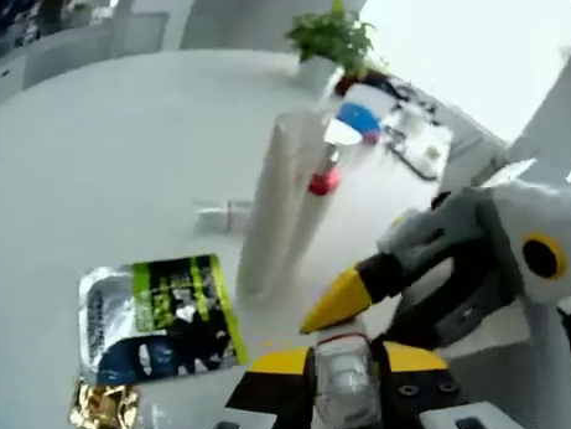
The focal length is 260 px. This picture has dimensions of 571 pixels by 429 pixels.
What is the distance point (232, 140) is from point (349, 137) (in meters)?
0.318

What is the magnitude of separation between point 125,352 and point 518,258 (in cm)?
28.9

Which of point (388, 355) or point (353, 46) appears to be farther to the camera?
point (353, 46)

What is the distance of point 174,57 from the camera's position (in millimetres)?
824

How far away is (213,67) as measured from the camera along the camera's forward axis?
31.77 inches

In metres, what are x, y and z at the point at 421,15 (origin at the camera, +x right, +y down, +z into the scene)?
(0.984, -1.680, 1.484)

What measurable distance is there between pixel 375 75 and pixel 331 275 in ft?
3.366

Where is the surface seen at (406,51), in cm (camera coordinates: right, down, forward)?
(90.9, -137.6, 169.7)

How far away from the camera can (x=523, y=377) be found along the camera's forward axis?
11.7cm

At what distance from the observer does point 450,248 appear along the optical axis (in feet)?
0.415

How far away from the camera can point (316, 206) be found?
0.207m

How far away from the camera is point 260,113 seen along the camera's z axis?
590 mm

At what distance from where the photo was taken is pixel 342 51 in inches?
31.00

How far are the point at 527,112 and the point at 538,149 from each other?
0.314m

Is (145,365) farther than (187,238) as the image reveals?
No

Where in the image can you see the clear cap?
[343,378]

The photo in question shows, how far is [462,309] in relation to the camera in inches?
4.91

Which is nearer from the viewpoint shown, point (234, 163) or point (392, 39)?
point (234, 163)

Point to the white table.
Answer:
(102, 166)
